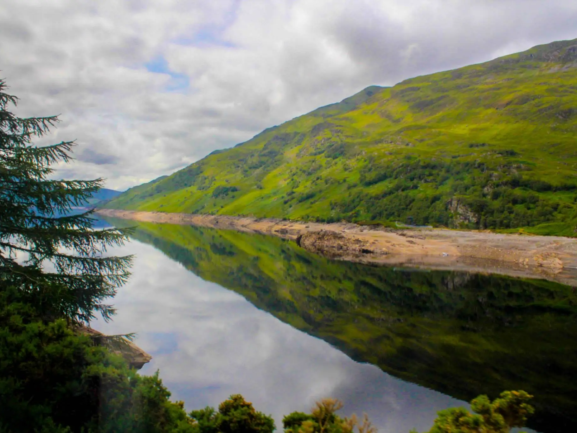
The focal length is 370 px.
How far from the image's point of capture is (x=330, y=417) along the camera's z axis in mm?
11746

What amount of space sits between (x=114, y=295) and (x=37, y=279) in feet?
12.8

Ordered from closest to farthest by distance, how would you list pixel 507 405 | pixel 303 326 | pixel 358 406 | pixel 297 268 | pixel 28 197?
pixel 507 405, pixel 28 197, pixel 358 406, pixel 303 326, pixel 297 268

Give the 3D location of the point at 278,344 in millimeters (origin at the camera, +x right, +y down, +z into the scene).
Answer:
(-933, 12248, 34857)

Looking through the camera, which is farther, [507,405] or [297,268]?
[297,268]

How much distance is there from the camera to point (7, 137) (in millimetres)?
17464

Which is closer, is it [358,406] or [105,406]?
[105,406]

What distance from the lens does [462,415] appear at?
10.9 meters

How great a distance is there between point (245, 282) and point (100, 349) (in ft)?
184

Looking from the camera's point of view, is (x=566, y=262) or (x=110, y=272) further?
(x=566, y=262)

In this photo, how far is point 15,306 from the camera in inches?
490

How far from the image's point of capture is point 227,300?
52465mm

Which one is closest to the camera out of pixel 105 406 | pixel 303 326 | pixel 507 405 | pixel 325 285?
pixel 105 406

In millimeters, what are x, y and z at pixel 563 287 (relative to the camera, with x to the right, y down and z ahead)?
(40395, 10430, 54947)

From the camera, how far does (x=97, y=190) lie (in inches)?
779

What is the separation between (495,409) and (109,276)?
59.6ft

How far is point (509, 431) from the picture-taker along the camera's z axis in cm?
1118

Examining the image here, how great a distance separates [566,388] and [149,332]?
34335 mm

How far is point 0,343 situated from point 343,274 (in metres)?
62.0

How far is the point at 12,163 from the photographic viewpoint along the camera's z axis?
54.6 ft

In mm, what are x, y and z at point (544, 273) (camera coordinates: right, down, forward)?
(45239, 10109, 66163)

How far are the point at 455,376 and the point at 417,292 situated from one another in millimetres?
28142

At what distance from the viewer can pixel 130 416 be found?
9006 mm
